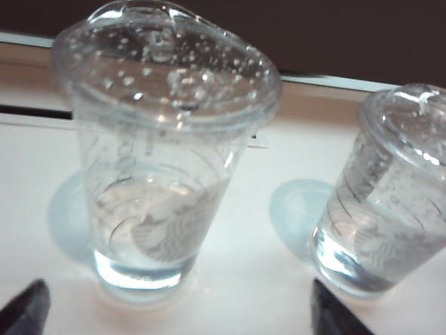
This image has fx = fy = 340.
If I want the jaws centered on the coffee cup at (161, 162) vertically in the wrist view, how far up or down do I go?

1.2 cm up.

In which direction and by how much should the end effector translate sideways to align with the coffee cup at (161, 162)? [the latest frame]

1.1 cm to the left.

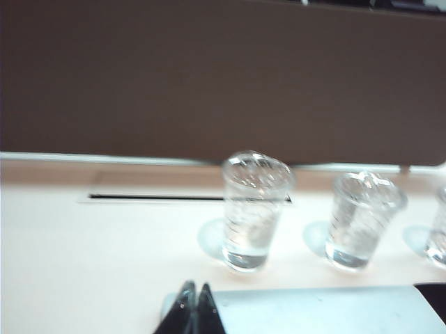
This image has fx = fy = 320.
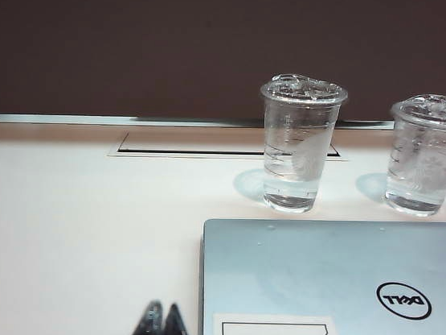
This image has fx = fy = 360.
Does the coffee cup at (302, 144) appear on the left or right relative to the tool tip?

Right.

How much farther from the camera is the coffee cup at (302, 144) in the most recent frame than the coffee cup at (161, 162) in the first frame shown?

27.2 cm.

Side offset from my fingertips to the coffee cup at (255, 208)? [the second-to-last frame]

3.8 cm to the right.

